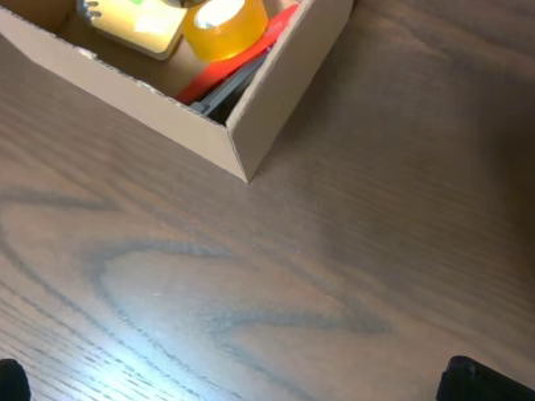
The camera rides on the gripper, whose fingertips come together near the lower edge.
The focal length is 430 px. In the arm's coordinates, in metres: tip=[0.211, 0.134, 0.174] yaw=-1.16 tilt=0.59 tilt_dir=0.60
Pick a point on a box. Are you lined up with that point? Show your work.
Box: pixel (120, 74)
Going straight down, the gripper lands at: (265, 332)
Gap right in the image ≈ -0.062 m
Gap up in the image ≈ 0.126 m
Image right, in the arm's axes = (cos(yaw), sin(yaw)) = (cos(-1.16), sin(-1.16)) = (0.399, -0.917)
Image up, in the arm's axes = (-sin(yaw), cos(yaw)) = (0.917, 0.399)
Move = gap right * image right + gap up * image up = -0.062 * (0.399, -0.917) + 0.126 * (0.917, 0.399) = (0.091, 0.107) m
Target = tip + move = (0.211, 0.134) + (0.091, 0.107) = (0.302, 0.241) m
Length of the move = sqrt(0.091^2 + 0.107^2) = 0.140 m
Lined up (within 0.02 m)? 0.140 >= 0.02, so no
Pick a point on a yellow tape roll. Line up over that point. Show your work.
Yellow tape roll: pixel (226, 21)
Going straight down, the gripper lands at: (265, 332)
Gap right in the image ≈ -0.019 m
Gap up in the image ≈ 0.186 m
Image right, in the arm's axes = (cos(yaw), sin(yaw)) = (cos(-1.16), sin(-1.16)) = (0.399, -0.917)
Image up, in the arm's axes = (-sin(yaw), cos(yaw)) = (0.917, 0.399)
Move = gap right * image right + gap up * image up = -0.019 * (0.399, -0.917) + 0.186 * (0.917, 0.399) = (0.163, 0.092) m
Target = tip + move = (0.211, 0.134) + (0.163, 0.092) = (0.374, 0.226) m
Length of the move = sqrt(0.163^2 + 0.092^2) = 0.187 m
Lined up to begin with (within 0.02 m)? 0.187 >= 0.02, so no
